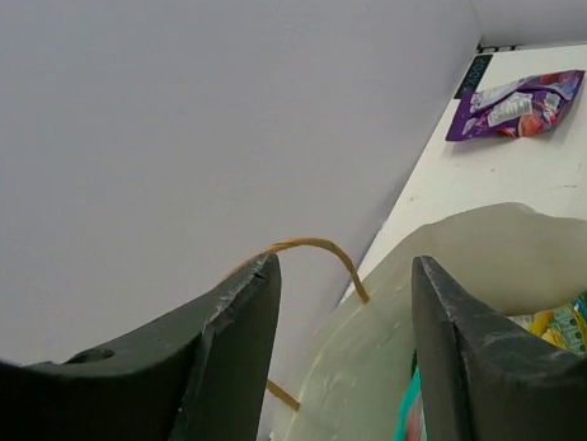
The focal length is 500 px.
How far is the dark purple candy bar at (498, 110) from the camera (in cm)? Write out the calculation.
Real size ≈ 17.0 cm
Opposite edges: (453, 117), (573, 99)
Apparent size = √((573 - 453)² + (117 - 99)²) = 121 px
Depth = focal length · real size / apparent size = 500 · 17.0 / 121 = 70.2 cm
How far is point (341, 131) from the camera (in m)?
0.63
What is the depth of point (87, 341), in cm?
41.2
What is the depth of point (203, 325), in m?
0.09
